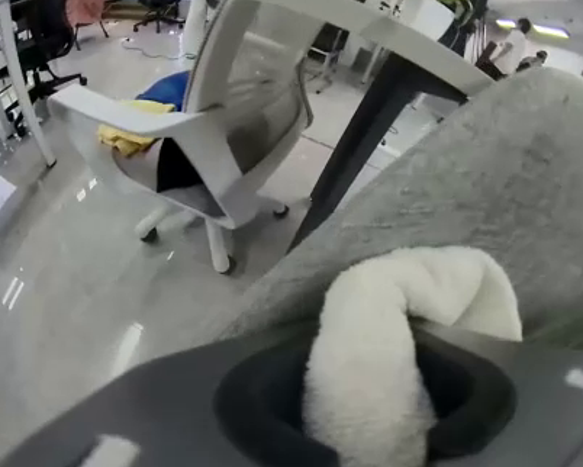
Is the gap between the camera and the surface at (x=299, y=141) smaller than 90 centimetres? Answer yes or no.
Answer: no
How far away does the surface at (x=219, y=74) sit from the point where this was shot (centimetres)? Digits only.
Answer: 24.5
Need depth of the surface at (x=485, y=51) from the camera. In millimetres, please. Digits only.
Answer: 2328
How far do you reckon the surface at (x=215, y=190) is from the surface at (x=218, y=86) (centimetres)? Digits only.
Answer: 16.2
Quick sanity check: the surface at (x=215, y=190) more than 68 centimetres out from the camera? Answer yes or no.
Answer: no
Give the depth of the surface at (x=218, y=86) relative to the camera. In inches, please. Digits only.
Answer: 10.2
